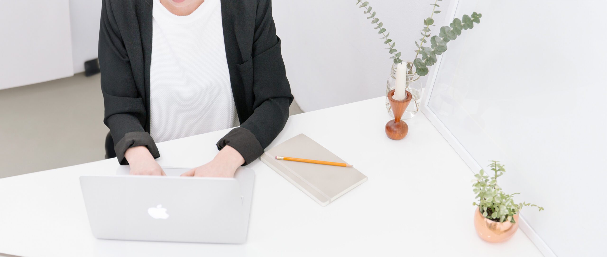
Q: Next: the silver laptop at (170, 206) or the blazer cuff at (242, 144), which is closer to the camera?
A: The nearer one is the silver laptop.
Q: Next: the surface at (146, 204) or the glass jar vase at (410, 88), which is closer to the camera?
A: The nearer one is the surface at (146, 204).
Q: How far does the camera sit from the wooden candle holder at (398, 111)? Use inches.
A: Estimated at 54.9 in.
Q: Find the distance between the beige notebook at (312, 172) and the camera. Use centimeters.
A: It's about 131.6 cm away.
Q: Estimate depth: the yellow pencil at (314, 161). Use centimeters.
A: Approximately 133.9 cm.
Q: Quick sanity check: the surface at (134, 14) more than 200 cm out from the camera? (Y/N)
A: N.
